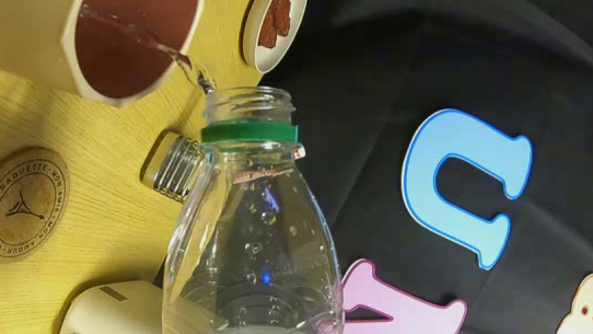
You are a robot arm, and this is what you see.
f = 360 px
The cream cup at column 76, row 16 and the round cork coaster at column 21, row 204: which one is nearer to the camera? The cream cup
Could you estimate how far point column 496, row 322 is from the camera? (Unit: cm) 62.9 centimetres
what depth is the small white dish at column 275, row 19 at
(Unit: cm) 55.1 centimetres
Point column 303, row 278 is how far from the camera? (Unit: cm) 9.7 centimetres
Camera distance of point column 336, row 69? (Unit: cm) 75.7 centimetres
I'm trying to figure out how much farther back point column 114, row 188 is than point column 107, row 126. Any idea? (Unit: cm) 4.3 centimetres
Depth to point column 281, row 185, please. (Unit: cm) 10.4 centimetres
